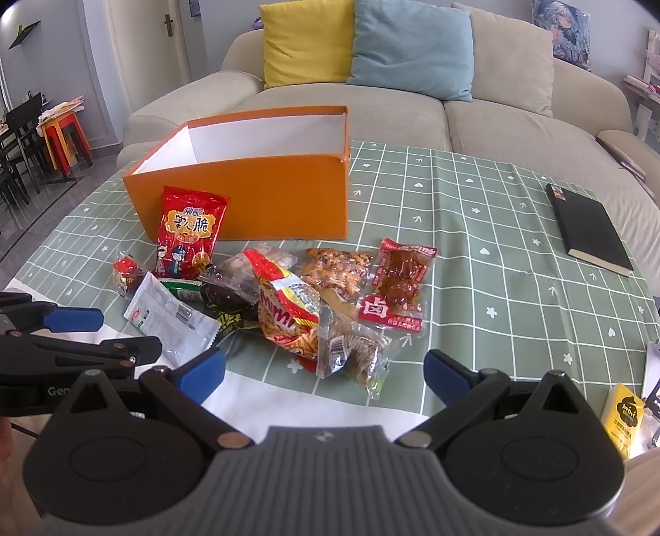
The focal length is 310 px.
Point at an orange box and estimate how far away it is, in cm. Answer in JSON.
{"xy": [278, 162], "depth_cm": 30.5}
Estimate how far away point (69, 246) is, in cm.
42.8
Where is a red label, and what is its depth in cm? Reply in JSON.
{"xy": [374, 309], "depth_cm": 29.3}
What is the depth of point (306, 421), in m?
0.234
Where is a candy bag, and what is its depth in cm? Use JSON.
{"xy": [289, 304], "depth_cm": 21.9}
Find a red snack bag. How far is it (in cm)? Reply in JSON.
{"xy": [191, 220], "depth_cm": 33.3}
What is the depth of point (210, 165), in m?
0.310
